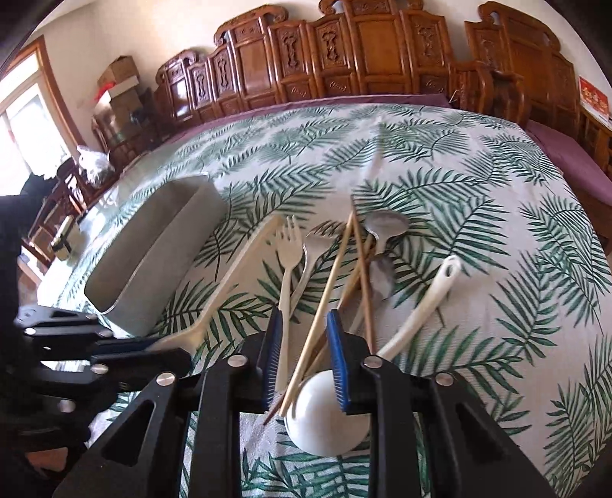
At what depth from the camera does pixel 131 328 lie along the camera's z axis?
179 millimetres

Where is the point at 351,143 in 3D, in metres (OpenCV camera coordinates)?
(0.074, -0.180, 0.334)

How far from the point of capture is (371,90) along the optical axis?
890 mm

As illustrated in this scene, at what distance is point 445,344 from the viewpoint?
0.132 m

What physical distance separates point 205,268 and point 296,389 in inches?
6.34

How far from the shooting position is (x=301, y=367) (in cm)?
14.0

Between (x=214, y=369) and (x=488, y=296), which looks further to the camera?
(x=488, y=296)

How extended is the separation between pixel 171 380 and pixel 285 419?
87mm

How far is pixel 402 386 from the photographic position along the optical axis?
0.063 m

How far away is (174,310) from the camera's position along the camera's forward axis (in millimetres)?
208

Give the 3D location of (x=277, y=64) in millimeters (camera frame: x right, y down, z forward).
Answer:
(-147, -1055, 952)

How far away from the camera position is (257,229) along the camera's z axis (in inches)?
9.73

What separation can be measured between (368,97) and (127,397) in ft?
3.914

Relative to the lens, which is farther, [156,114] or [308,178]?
[156,114]

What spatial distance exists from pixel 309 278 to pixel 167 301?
15.1 cm

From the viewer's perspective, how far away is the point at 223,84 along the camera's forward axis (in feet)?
3.686

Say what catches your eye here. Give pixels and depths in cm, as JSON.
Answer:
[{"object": "chopsticks", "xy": [329, 283], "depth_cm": 17.9}, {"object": "tablecloth", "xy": [478, 171], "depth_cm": 23.3}]

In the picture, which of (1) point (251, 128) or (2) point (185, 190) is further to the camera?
(1) point (251, 128)
